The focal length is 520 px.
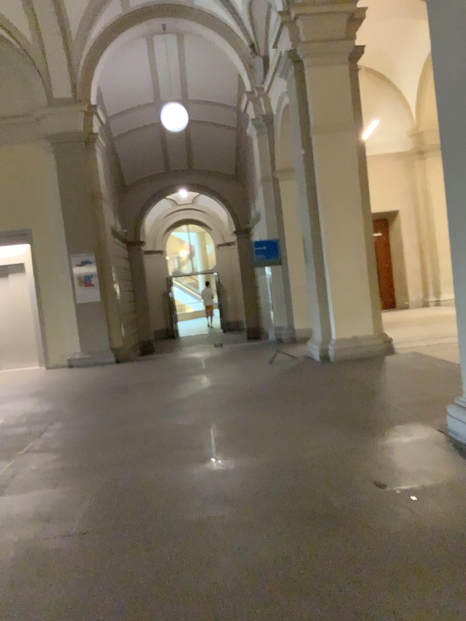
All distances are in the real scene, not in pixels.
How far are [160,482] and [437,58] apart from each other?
3.17 meters

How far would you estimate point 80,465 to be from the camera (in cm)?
377

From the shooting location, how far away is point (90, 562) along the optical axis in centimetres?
238

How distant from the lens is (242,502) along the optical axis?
112 inches

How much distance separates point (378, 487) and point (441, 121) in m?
2.27

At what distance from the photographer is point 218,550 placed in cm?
235

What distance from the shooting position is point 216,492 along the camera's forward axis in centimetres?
303

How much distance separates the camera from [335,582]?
2.02 m

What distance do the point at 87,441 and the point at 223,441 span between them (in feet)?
3.93

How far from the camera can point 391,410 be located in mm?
4273

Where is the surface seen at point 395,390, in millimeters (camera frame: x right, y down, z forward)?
(1508, 764, 4855)

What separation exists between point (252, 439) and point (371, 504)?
1441 mm

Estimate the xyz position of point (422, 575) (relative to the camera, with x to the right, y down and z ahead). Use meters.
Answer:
(0.73, 1.03, 2.02)

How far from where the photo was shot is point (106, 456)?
3.92m

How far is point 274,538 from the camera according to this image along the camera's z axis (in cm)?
241

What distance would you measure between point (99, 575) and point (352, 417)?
250 cm

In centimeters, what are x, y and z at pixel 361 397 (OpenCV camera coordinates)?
(117, 82, 478)
